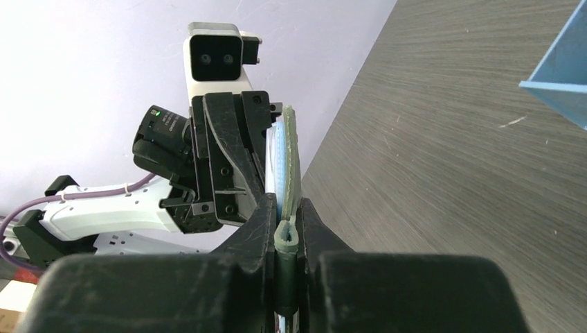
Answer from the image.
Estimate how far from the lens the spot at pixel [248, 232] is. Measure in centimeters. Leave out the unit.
9
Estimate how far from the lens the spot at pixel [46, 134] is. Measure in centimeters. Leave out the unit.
67
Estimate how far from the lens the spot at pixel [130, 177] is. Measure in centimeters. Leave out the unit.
73
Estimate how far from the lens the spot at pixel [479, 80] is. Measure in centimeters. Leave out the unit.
34
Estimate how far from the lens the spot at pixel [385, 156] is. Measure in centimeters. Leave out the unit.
46
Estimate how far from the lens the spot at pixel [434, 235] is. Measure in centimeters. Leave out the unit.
32
